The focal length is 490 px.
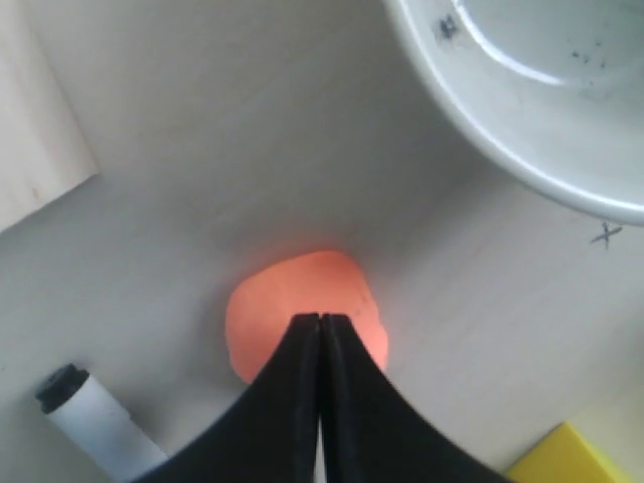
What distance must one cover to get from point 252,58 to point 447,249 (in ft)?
0.264

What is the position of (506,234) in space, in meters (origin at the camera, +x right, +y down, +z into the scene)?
(0.058, 0.005, 0.154)

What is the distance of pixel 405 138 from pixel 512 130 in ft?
0.142

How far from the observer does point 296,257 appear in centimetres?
14.5

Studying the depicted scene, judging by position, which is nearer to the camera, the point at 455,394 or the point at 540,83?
the point at 540,83

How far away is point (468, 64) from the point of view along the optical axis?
0.418 ft

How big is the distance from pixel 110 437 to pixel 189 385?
1.02 inches

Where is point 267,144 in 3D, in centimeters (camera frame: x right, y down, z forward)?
(-1.5, -2.1, 14.0)

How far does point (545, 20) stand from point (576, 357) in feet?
0.358

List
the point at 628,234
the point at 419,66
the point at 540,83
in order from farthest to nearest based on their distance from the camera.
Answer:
1. the point at 628,234
2. the point at 540,83
3. the point at 419,66

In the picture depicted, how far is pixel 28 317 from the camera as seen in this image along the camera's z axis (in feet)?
0.490

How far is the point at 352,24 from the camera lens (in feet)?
0.438

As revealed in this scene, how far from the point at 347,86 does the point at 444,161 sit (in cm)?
3.6

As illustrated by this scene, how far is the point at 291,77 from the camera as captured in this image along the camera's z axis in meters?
0.136

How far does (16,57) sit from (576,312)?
0.174m

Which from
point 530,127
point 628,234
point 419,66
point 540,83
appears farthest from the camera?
point 628,234

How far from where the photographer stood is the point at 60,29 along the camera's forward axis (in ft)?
0.421

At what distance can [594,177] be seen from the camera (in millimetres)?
99

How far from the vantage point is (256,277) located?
0.470 feet

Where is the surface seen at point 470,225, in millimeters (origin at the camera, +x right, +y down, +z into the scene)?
(46, 2, 152)

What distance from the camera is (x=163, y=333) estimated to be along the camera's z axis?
0.154 metres

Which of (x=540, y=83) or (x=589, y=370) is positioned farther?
(x=589, y=370)

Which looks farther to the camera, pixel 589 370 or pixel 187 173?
pixel 589 370
